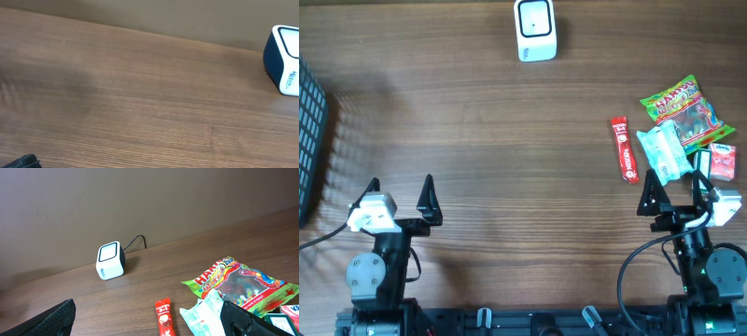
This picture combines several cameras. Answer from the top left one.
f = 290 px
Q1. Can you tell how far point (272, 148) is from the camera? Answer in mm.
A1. 364 mm

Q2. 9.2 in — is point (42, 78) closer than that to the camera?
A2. No

